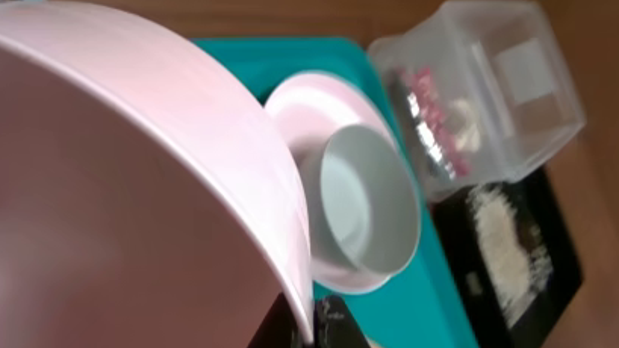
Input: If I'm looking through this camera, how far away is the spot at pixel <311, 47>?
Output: The range from the camera to the spot at pixel <311, 47> is 447 mm.
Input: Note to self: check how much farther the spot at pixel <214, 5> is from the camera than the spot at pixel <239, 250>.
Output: How much farther the spot at pixel <214, 5> is than the spot at pixel <239, 250> from the camera: 260 mm.
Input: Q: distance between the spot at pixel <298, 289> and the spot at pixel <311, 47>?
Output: The spot at pixel <298, 289> and the spot at pixel <311, 47> sit about 394 mm from each other.
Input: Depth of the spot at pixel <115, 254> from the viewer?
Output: From where the picture was taken, the spot at pixel <115, 254> is about 149 mm away.
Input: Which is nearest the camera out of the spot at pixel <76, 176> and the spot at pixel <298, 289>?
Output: Out of the spot at pixel <76, 176> and the spot at pixel <298, 289>, closest to the camera is the spot at pixel <298, 289>.
